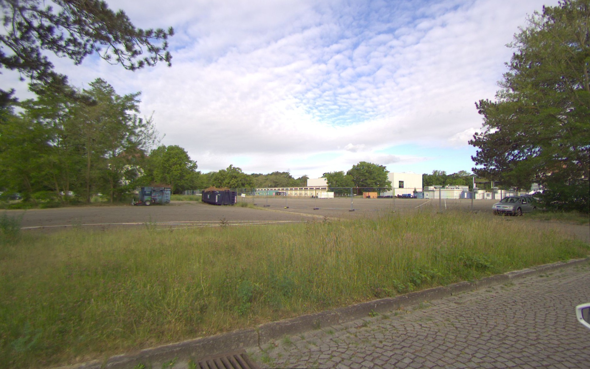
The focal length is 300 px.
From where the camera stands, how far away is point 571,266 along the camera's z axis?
6787mm

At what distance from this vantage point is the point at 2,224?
6.58 m

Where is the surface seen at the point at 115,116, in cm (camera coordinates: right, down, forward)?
(-1568, -580, 2610)

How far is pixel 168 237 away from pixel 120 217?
729cm

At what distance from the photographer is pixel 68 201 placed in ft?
83.4

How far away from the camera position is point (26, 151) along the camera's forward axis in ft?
73.8

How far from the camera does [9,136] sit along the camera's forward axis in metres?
24.6

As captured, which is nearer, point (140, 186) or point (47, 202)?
point (47, 202)

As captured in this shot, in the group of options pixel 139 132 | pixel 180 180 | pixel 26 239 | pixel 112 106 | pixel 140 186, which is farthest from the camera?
pixel 180 180

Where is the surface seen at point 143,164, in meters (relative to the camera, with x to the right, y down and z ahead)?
(-14.48, -1.98, 28.54)

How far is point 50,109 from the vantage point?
925 inches

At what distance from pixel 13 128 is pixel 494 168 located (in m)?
38.5

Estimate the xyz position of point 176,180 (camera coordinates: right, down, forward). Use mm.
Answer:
(-29445, -1396, 73874)

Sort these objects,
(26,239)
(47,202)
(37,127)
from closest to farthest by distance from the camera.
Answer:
(26,239) → (37,127) → (47,202)

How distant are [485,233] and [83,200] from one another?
29.5 metres

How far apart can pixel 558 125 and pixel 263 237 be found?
63.6ft

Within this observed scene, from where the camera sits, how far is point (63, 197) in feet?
77.0

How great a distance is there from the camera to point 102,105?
1070 inches

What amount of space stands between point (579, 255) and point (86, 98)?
1638 cm

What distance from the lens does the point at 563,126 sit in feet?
62.8

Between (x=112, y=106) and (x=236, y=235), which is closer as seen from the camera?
(x=236, y=235)

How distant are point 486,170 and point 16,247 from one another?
31591 mm

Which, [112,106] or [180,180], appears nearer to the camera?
[112,106]
